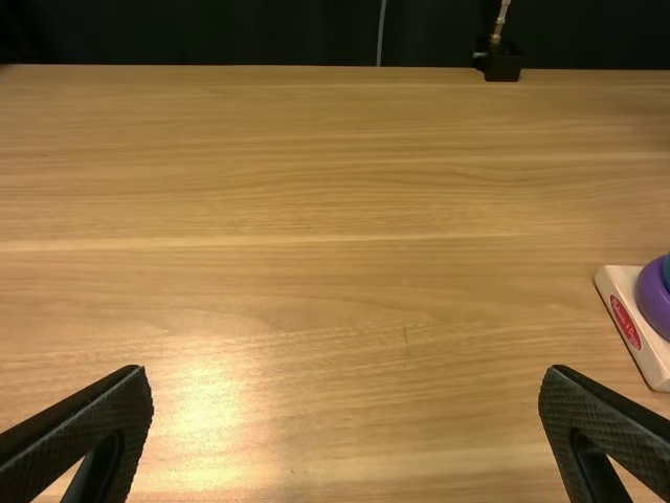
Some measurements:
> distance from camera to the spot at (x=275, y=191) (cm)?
The camera is 35.0cm from the spot at (x=275, y=191).
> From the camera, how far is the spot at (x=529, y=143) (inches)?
The depth is 16.8in.
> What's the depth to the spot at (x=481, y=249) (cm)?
30.6cm or so.
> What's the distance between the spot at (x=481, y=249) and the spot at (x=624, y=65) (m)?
Approximately 0.512m.
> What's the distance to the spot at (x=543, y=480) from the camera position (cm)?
Maybe 19.2cm.
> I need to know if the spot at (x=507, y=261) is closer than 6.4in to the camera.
No.
